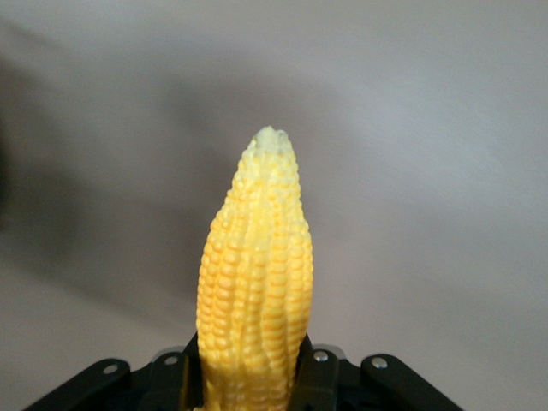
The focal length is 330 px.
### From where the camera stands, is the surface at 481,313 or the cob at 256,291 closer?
cob at 256,291

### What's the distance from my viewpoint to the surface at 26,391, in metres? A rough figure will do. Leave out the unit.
0.38

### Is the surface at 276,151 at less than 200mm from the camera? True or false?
True

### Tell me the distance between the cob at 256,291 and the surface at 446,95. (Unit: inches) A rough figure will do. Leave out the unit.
9

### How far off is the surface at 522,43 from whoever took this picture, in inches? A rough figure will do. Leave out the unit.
9

